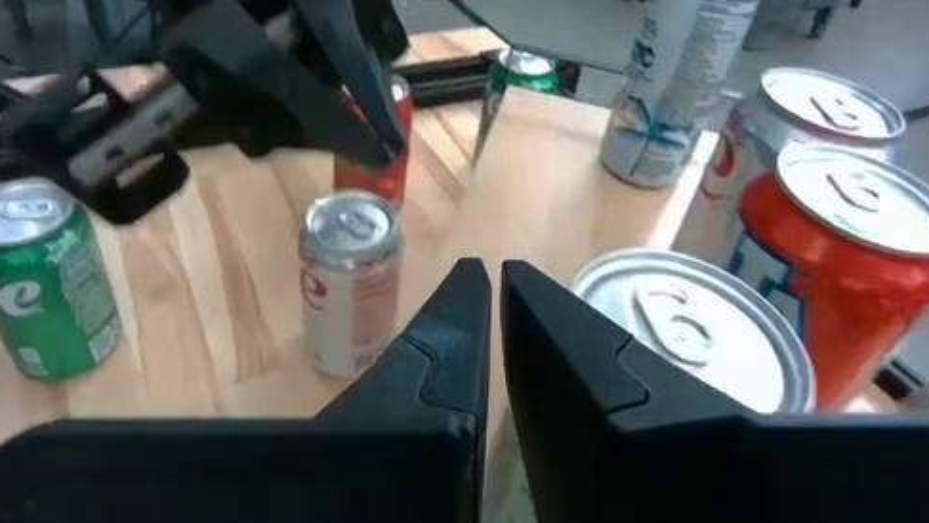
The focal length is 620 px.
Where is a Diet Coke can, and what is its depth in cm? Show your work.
Pixel: (351, 228)
Edges: (300, 284), (397, 284)
Size in the image = 397 − 300 = 97 px
Actual size ≈ 5.9 cm
Distance from the camera = focal length × actual size ÷ size in the image = 620 × 5.9 ÷ 97 = 37.7 cm
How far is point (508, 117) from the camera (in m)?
0.448
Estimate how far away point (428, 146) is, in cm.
66.5
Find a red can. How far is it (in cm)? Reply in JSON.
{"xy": [853, 235], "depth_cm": 17.8}
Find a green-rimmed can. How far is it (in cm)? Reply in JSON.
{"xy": [521, 69], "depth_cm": 56.0}
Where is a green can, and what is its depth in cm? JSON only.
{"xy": [25, 237], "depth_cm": 33.1}
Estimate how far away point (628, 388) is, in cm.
6.4
